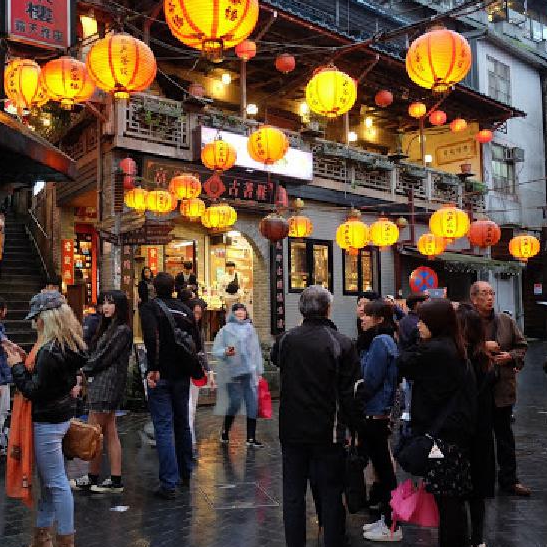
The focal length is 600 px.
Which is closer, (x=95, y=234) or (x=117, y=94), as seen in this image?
(x=117, y=94)

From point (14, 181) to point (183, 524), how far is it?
6.44 metres

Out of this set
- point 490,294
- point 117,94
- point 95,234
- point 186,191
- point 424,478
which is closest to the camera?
point 424,478

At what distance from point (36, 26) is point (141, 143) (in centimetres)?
695

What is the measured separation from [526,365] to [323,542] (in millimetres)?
17446

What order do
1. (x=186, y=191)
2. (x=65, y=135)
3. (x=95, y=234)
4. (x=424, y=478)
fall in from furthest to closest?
(x=95, y=234) → (x=65, y=135) → (x=186, y=191) → (x=424, y=478)

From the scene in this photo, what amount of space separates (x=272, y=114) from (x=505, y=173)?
12631 millimetres

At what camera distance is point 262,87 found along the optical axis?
66.2ft

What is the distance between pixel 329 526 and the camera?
426cm

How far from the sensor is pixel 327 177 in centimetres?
1959

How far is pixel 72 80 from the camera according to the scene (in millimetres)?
9882

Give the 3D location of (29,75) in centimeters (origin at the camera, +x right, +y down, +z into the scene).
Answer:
(-375, -304, 917)

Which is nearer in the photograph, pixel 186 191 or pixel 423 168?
pixel 186 191

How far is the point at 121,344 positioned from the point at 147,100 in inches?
397

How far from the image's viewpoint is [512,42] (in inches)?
1136

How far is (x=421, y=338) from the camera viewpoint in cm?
430

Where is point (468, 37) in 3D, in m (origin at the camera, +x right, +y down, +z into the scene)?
(8.23, -9.97, 25.86)

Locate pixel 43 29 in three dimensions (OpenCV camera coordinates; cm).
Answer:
(-304, -322, 790)

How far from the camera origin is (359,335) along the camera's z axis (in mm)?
5896

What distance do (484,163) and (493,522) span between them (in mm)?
22869

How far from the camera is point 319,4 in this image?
2266cm

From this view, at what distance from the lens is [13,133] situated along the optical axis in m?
7.41

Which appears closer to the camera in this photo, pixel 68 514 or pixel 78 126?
pixel 68 514
